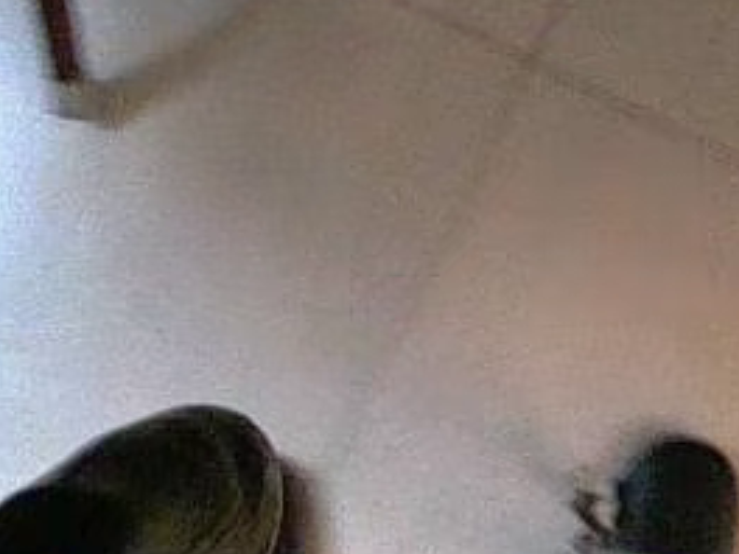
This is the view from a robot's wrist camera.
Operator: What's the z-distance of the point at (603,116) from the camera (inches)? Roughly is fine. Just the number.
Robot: 24
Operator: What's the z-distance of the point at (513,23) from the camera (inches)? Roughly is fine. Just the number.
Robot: 24
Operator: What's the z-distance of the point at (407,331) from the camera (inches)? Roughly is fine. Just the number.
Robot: 24
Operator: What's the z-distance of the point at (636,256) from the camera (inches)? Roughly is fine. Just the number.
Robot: 24
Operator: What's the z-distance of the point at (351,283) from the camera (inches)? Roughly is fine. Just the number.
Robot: 25
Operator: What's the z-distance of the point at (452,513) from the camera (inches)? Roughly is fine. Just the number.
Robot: 24
